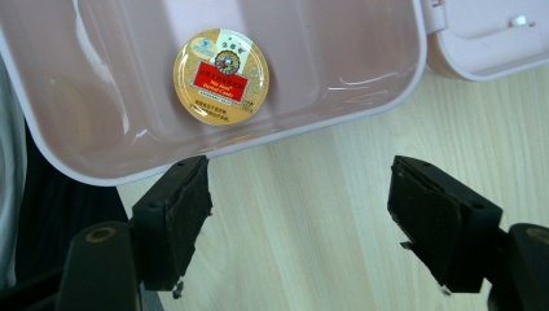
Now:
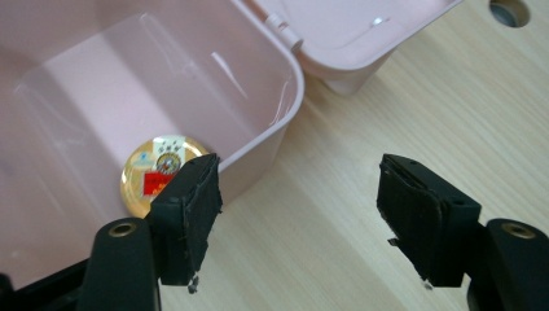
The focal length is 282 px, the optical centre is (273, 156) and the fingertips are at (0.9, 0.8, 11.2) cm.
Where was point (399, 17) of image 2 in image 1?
[543, 28]
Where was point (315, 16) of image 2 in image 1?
out of view
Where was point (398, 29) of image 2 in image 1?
[535, 43]
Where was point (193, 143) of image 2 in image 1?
[258, 52]
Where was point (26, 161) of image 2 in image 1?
out of view
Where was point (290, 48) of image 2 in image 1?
[429, 33]
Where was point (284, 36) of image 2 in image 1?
[431, 16]
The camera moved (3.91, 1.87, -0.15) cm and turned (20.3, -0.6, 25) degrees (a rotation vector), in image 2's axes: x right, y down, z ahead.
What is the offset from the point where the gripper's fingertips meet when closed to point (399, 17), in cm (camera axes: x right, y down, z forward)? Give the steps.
Same point in image 1: (543, 28)
Lens distortion: small
Corrected for the turn = (543, 28) rotated by (-20.3, 0.6, -25) degrees = (460, 47)
Parallax in x = 460 - 399 = 61 px
Pixels from centre = 460 - 273 = 187 px
Depth = (focal length × move right - pixels from centre × move ahead) / parallax = (282 × 3.91 - 187 × (-0.15)) / 61 = (1102.62 - (-28.05)) / 61 = 1130.67 / 61 = 18.5 cm
Right of the camera ≈ 8.4 cm
Down from the camera ≈ -9.2 cm
Offset = (right, down, depth) - fingertips = (8.4, -9.2, 18.5) - (0.9, 0.8, 11.2) = (7.5, -10.0, 7.3) cm
Would the fingertips close on that exact spot? no
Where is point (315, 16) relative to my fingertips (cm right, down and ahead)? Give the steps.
Same point in image 1: out of view, so can't triangulate
Estimated depth ≈ 18.3 cm
Right of the camera = (x - centre x) × depth / focal length = (315 - 273) × 18.3 / 282 = 2.7 cm
Down from the camera = (y - centre y) × depth / focal length = (16 - 156) × 18.3 / 282 = -9.1 cm
Offset = (right, down, depth) - fingertips = (2.7, -9.1, 18.3) - (0.9, 0.8, 11.2) = (1.8, -9.9, 7.1) cm
Would the fingertips close on that exact spot? no
